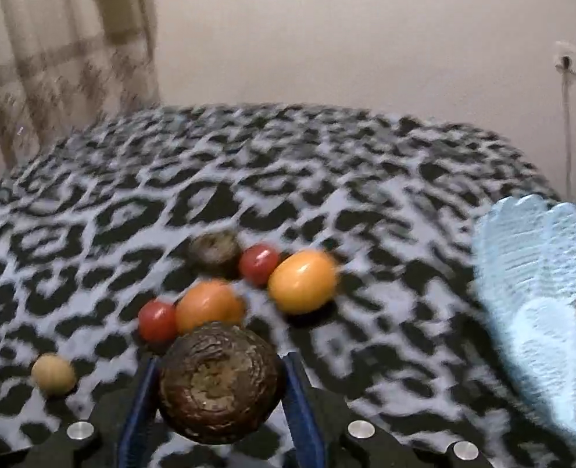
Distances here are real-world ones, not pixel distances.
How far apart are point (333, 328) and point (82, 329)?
0.168 meters

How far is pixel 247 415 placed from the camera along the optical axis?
0.095m

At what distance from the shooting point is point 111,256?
267 millimetres

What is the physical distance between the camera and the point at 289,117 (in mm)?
502

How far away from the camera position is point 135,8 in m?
1.016

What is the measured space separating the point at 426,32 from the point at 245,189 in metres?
1.009

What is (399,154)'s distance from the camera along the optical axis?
410mm

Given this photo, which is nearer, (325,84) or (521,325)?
(521,325)

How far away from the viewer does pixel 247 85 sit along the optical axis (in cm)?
119.2

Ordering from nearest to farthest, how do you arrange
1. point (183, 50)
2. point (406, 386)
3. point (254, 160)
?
point (406, 386) < point (254, 160) < point (183, 50)

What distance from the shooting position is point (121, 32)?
1037 millimetres

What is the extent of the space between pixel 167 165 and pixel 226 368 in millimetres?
328

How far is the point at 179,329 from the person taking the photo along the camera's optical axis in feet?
0.638

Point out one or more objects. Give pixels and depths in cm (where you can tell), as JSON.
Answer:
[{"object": "small tan ball-like fruit", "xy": [54, 372], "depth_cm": 15.9}, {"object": "red fruit", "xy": [158, 320], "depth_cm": 19.4}, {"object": "pale blue lace basket", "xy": [529, 265]}, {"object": "dark brown wrinkled fruit", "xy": [219, 382], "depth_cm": 9.9}, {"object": "yellow-orange fruit", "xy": [303, 281], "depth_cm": 21.1}]

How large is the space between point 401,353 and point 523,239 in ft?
0.477

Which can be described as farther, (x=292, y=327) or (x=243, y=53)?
(x=243, y=53)

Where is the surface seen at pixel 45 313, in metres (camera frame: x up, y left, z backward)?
(-0.056, 0.178, -0.216)

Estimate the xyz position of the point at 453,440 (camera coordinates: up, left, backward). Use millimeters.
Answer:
(-103, -94, -152)
